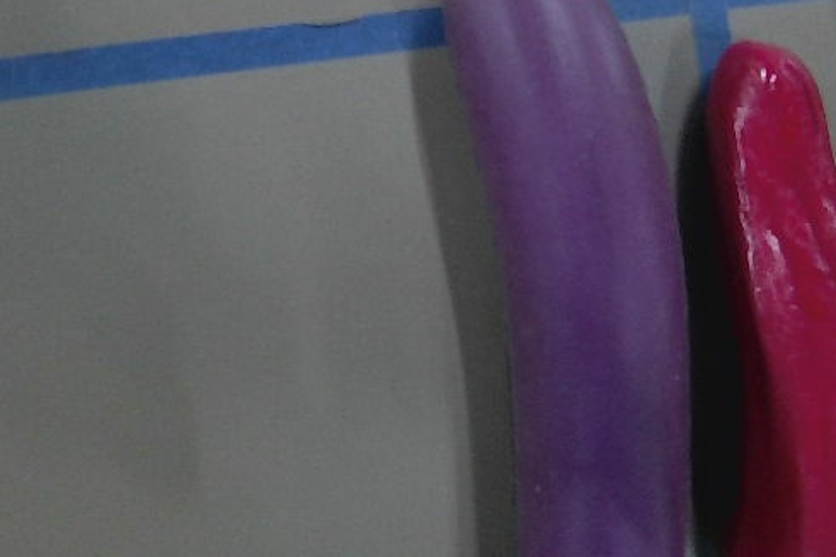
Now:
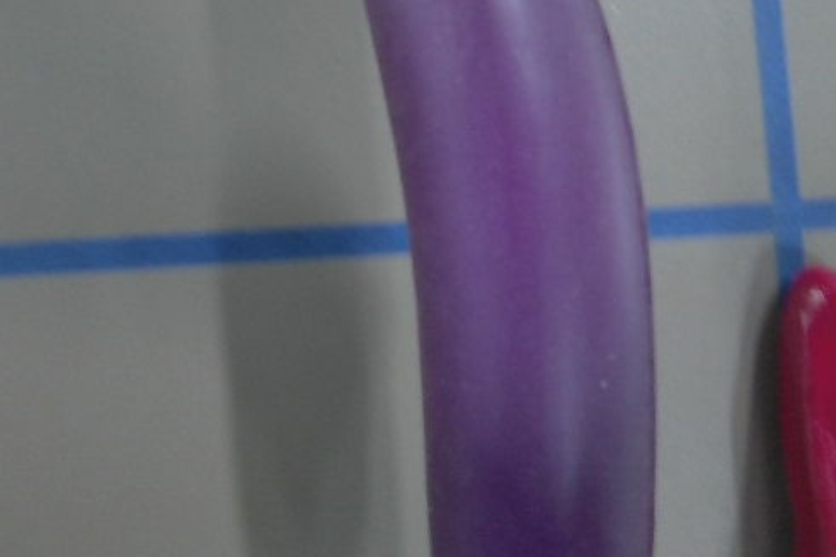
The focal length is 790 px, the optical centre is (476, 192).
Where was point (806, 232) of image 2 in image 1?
[731, 12]
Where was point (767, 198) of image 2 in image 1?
out of view
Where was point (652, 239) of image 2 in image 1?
hidden
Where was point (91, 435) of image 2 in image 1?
out of view
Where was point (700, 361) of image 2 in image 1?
hidden
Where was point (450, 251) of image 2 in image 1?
moved
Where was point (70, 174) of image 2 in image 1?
out of view
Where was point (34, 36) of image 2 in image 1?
out of view
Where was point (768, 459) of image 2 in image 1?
[708, 289]
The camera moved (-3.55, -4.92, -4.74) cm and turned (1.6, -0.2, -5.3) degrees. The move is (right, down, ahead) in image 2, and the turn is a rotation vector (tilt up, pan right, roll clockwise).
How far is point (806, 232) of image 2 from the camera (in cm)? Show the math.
In image 1: (731, 12)
Lens distortion: small
Without the rotation = (731, 12) rotated by (-1.6, 0.2, 5.3) degrees = (747, 59)
Shift in y = 59 - 232 = -173 px
Pixels from centre = 59 - 192 = -133 px
Depth = (focal length × move down - pixels from centre × move ahead) / shift = (790 × (-4.92) - (-133) × (-4.74)) / (-173) = (-3886.8 - 630.42) / (-173) = -4517.22 / (-173) = 26.1 cm
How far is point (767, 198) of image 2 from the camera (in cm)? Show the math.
In image 1: out of view, so can't triangulate
Depth by eye ≈ 25.9 cm
